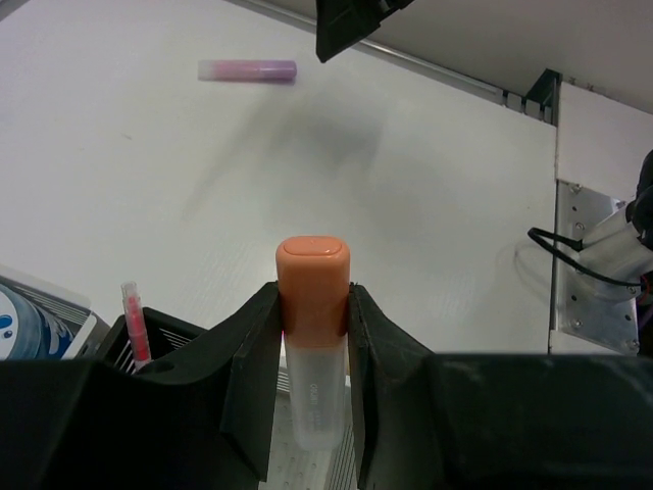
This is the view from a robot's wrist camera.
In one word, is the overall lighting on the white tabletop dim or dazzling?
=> Dim
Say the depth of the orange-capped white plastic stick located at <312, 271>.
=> approx. 12.7 cm
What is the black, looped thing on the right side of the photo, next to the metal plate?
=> It is a black cable.
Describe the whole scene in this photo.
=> A dark gripper holds an upright tube with an orange top and a whitish lower part above a white table. A pink tube lies on the table farther back, and containers, one holding another pinkish tube, sit at the lower left. On the right there is a metal plate with some hardware and a black cable.
